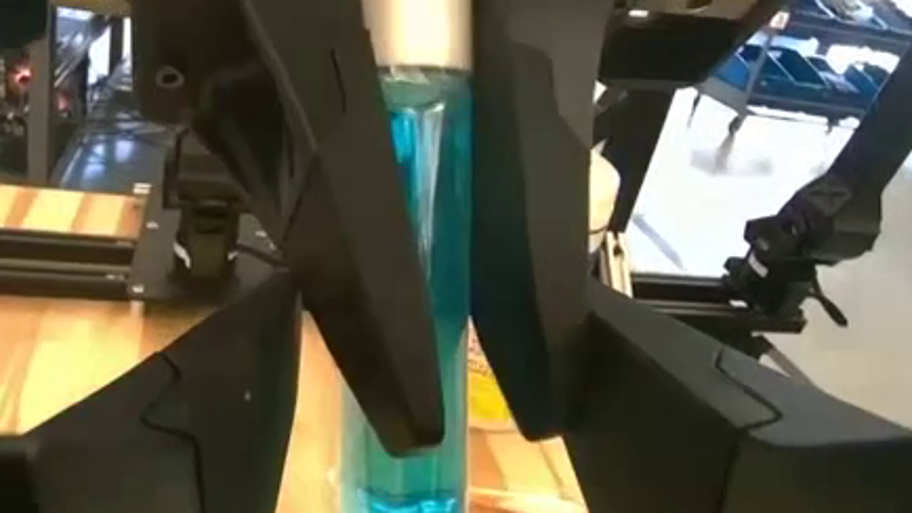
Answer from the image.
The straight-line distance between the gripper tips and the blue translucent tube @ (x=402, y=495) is 32 millimeters.
